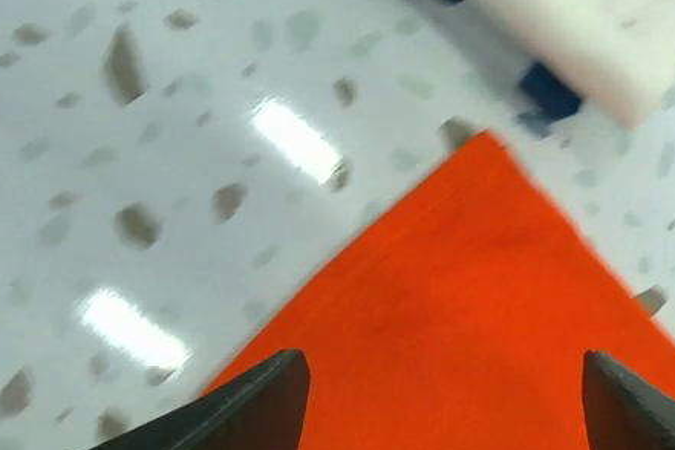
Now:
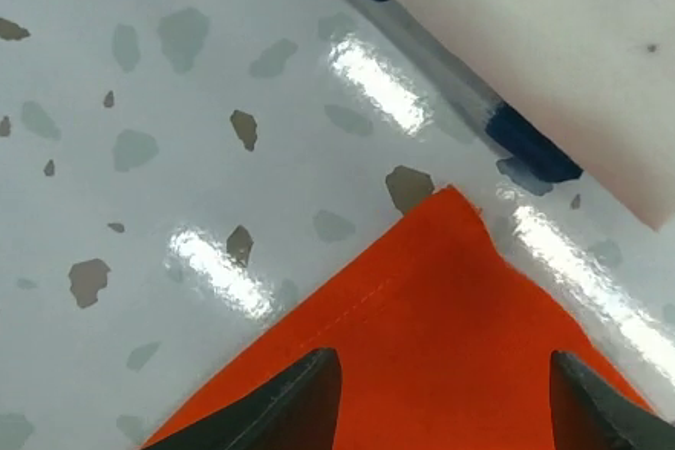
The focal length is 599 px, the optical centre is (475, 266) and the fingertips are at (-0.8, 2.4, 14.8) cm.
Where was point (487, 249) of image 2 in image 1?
[511, 172]
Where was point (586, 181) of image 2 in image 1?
[582, 114]
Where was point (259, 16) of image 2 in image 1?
[356, 16]
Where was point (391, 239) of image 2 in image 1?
[445, 168]
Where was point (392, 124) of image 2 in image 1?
[445, 91]
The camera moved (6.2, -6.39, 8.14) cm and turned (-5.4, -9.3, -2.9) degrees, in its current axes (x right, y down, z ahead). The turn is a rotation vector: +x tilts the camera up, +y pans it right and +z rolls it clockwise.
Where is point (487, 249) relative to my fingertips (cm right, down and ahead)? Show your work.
In image 1: (511, 172)
Lens distortion: small
Without the rotation = (511, 172) rotated by (5.4, 9.3, 2.9) degrees = (619, 115)
Shift in y = 115 - 249 = -134 px
Pixels from centre = 115 - 266 = -151 px
Depth = (focal length · move down - pixels from centre · move ahead) / shift = (599 · (-6.39) - (-151) · 8.14) / (-134) = (-3827.61 - (-1229.14)) / (-134) = -2598.47 / (-134) = 19.4 cm
Right of the camera = (x - centre x) · depth / focal length = (487 - 475) · 19.4 / 599 = 0.4 cm
Down from the camera = (y - centre y) · depth / focal length = (249 - 266) · 19.4 / 599 = -0.6 cm
Offset = (right, down, depth) - fingertips = (0.4, -0.6, 19.4) - (-0.8, 2.4, 14.8) = (1.2, -3.0, 4.6) cm
Would the fingertips close on that exact spot? no
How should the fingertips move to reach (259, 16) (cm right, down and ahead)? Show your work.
In image 1: (356, 16)
Lens distortion: small
Without the rotation = (356, 16) rotated by (5.4, 9.3, 2.9) degrees = (466, -52)
Shift in x = 466 - 259 = 207 px
Pixels from centre = 466 - 475 = -9 px
Depth = (focal length · move right - pixels from centre · move ahead) / shift = (599 · 6.2 - (-9) · 8.14) / 207 = (3713.8 - (-73.26)) / 207 = 3787.06 / 207 = 18.3 cm
Right of the camera = (x - centre x) · depth / focal length = (259 - 475) · 18.3 / 599 = -6.6 cm
Down from the camera = (y - centre y) · depth / focal length = (16 - 266) · 18.3 / 599 = -7.6 cm
Offset = (right, down, depth) - fingertips = (-6.6, -7.6, 18.3) - (-0.8, 2.4, 14.8) = (-5.8, -10.0, 3.5) cm
Would the fingertips close on that exact spot? no
